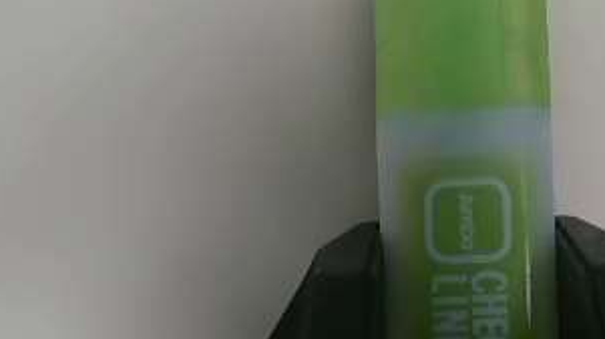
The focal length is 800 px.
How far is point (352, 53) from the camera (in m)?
0.16
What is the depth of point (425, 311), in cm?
10.4
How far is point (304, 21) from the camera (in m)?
0.16
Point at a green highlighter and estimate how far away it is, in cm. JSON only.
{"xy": [463, 77], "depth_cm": 10.7}
